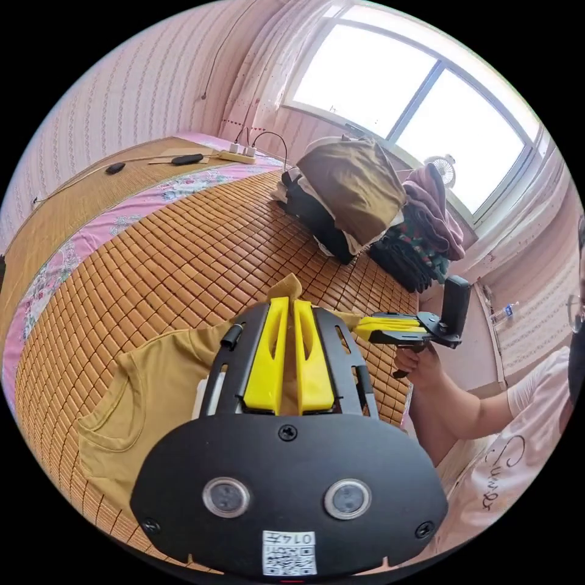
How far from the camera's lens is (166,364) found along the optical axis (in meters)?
0.207

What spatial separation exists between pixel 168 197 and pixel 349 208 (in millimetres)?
512

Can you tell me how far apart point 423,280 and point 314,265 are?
0.424 metres

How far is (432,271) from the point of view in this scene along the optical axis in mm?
491

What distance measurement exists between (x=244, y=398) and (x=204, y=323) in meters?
0.242

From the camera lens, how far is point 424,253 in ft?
1.553

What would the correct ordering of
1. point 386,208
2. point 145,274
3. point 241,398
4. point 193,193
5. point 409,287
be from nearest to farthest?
point 241,398
point 145,274
point 386,208
point 193,193
point 409,287

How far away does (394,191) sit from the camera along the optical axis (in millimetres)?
361

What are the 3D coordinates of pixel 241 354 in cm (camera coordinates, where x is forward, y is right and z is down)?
(7.8, -2.5, 2.7)

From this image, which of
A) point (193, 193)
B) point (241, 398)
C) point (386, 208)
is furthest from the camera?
point (193, 193)

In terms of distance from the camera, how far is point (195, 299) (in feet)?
0.912

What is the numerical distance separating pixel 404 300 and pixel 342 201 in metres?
0.390

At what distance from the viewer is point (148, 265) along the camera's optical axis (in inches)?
10.67

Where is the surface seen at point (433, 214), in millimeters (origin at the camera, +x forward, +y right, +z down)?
(397, 437, -266)

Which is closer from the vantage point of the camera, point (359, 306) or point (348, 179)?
point (348, 179)

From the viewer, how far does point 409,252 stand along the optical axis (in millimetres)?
506

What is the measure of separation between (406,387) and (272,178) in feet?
2.844

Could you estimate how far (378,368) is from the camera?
1.094ft

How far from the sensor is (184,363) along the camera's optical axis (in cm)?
22.0

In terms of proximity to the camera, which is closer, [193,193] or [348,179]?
[348,179]

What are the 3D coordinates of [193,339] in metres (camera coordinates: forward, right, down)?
(0.235, -0.157, 0.062)

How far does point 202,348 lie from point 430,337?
1.108 ft

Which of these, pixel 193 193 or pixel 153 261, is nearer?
pixel 153 261
